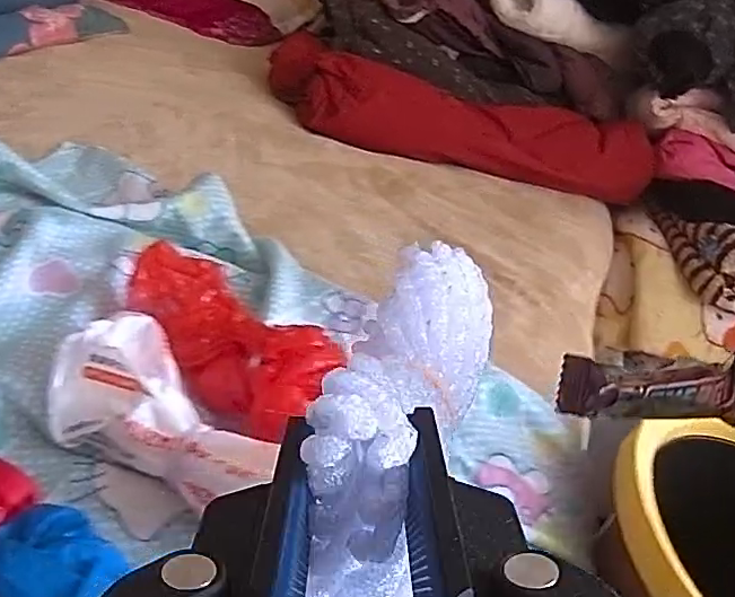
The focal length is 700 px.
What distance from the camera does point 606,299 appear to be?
0.96 metres

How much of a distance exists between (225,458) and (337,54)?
0.70 metres

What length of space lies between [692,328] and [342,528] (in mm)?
911

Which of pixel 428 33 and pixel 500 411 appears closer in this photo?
pixel 500 411

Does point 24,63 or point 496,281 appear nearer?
point 496,281

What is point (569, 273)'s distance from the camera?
69.8 cm

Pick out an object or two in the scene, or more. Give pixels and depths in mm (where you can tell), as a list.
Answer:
- white foam net [409, 371]
- yellow bin [646, 473]: 370 mm
- dark candy wrapper [646, 388]: 221 mm
- red plastic bag [239, 337]: 366 mm
- white plastic bag [115, 383]: 313 mm

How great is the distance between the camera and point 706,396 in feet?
0.71

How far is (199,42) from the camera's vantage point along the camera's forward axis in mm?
1107

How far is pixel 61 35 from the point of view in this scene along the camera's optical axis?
904 mm

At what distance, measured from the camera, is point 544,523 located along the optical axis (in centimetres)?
36.9

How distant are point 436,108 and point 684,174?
1.274 feet

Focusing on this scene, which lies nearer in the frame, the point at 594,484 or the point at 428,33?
the point at 594,484

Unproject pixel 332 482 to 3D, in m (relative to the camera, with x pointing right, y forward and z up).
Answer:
(-0.006, 0.109, -0.030)

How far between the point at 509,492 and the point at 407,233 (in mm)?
344

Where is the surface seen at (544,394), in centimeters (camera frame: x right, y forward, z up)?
(13.2, 50.5, -7.2)

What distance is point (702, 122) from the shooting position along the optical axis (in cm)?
89.6

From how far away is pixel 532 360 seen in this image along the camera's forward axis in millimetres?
533
